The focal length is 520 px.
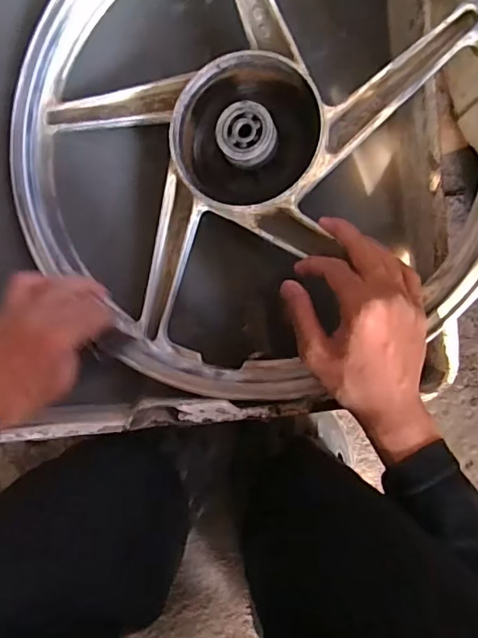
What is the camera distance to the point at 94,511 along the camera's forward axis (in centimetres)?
45.0

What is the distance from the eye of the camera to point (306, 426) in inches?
20.22

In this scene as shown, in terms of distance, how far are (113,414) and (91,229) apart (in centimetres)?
18.0

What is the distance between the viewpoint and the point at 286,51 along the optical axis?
1.489 feet

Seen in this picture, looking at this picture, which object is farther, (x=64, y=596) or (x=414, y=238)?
(x=414, y=238)

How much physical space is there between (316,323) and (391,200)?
0.182 meters

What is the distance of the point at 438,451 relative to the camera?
386 mm

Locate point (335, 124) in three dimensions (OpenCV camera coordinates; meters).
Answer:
(0.080, -0.165, 0.452)

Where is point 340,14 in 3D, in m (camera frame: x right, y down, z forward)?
(0.095, -0.289, 0.507)

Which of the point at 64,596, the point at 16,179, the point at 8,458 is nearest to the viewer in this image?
the point at 64,596

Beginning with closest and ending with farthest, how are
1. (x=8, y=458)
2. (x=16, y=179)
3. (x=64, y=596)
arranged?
(x=64, y=596)
(x=16, y=179)
(x=8, y=458)

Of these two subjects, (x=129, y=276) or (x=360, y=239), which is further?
(x=129, y=276)

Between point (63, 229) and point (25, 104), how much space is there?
0.389ft

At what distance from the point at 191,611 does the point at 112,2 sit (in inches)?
24.17

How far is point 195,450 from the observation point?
1.615 feet

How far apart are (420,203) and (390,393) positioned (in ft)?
0.648

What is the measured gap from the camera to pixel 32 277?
0.429m

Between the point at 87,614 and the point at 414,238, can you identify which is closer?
the point at 87,614

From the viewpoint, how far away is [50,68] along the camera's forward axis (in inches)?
19.03

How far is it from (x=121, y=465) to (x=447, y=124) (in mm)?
488

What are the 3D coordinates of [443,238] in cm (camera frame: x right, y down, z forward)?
(17.6, -6.9, 46.5)

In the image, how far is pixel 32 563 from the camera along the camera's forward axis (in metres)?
0.401

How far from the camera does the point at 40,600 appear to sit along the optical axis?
0.394 meters
